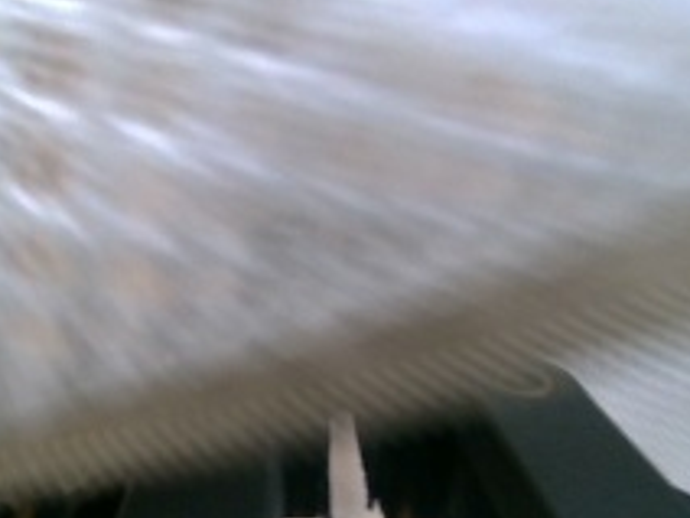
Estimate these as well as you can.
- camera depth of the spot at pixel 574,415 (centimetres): 7
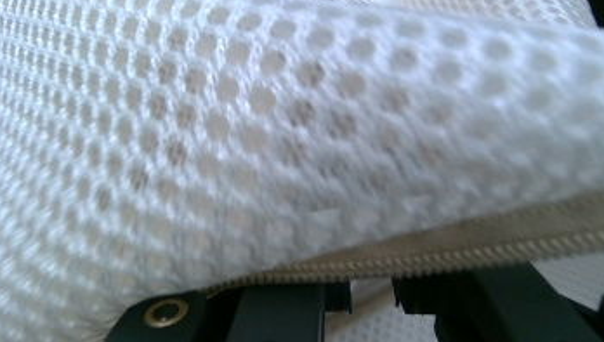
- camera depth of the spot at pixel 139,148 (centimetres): 7
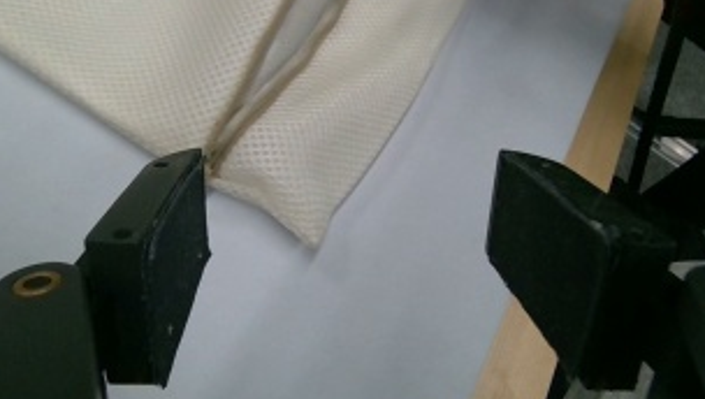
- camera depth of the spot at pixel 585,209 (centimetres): 8
